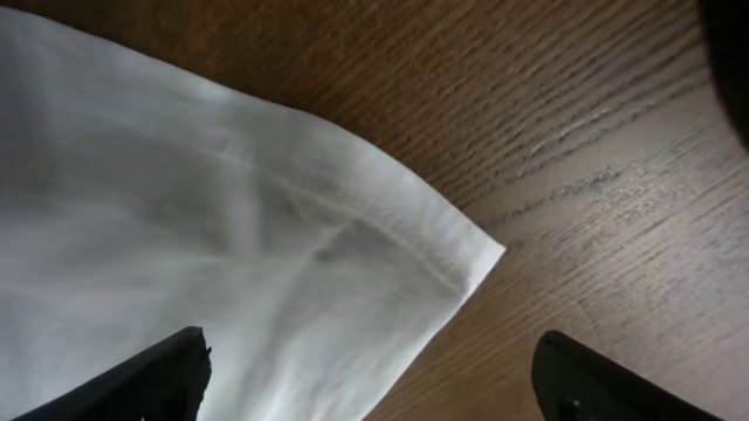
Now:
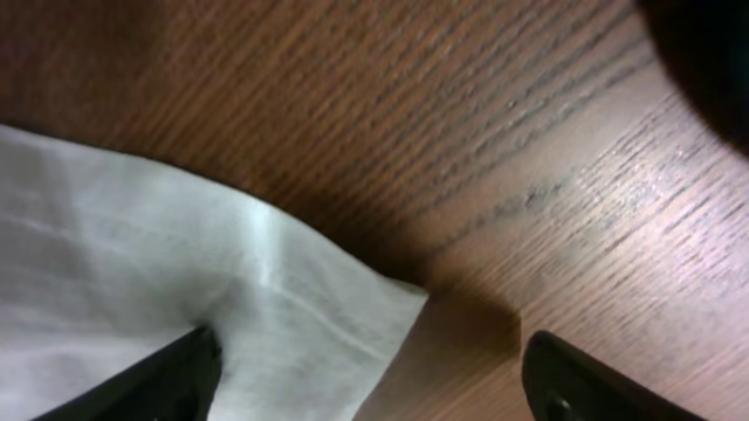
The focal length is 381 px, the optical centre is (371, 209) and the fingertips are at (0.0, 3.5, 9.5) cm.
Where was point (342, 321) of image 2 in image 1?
[436, 260]
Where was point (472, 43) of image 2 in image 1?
[573, 52]
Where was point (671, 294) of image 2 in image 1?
[690, 271]
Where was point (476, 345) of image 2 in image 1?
[533, 295]
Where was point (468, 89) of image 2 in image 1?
[563, 88]
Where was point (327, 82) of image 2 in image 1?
[456, 69]
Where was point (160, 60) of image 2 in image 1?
[328, 35]
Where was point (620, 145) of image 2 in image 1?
[672, 147]
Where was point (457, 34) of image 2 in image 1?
[563, 43]
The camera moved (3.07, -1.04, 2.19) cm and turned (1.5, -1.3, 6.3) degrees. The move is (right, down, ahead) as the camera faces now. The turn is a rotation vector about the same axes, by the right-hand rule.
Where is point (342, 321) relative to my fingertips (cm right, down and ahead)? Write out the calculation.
Same point in image 1: (436, 260)
Lens distortion: small
Without the rotation = (436, 260) rotated by (-1.5, 1.3, -6.3) degrees = (451, 262)
Disparity in x = 451 − 342 = 109 px
Pixels from centre = 451 − 371 = 80 px
Depth = (focal length × move right − pixels from centre × move ahead) / disparity = (381 × 3.07 − 80 × 2.19) / 109 = (1169.67 − 175.2) / 109 = 994.47 / 109 = 9.1 cm
Right of the camera = (x − centre x) × depth / focal length = (342 − 371) × 9.1 / 381 = -0.7 cm
Down from the camera = (y − centre y) × depth / focal length = (321 − 209) × 9.1 / 381 = 2.7 cm
From the fingertips = (right, down, depth) − fingertips = (-0.7, 2.7, 9.1) − (0.0, 3.5, 9.5) = (-0.7, -0.8, -0.4) cm
Between the fingers? yes
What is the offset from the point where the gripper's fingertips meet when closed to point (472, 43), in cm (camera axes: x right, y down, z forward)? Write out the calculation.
Same point in image 1: (573, 52)
Lens distortion: small
Without the rotation = (573, 52) rotated by (-1.5, 1.3, -6.3) degrees = (564, 40)
Disparity in x = 564 − 472 = 92 px
Pixels from centre = 564 − 371 = 193 px
Depth = (focal length × move right − pixels from centre × move ahead) / disparity = (381 × 3.07 − 193 × 2.19) / 92 = (1169.67 − 422.67) / 92 = 747 / 92 = 8.1 cm
Right of the camera = (x − centre x) × depth / focal length = (472 − 371) × 8.1 / 381 = 2.1 cm
Down from the camera = (y − centre y) × depth / focal length = (43 − 209) × 8.1 / 381 = -3.5 cm
From the fingertips = (right, down, depth) − fingertips = (2.1, -3.5, 8.1) − (0.0, 3.5, 9.5) = (2.1, -7.0, -1.4) cm
Between the fingers? no
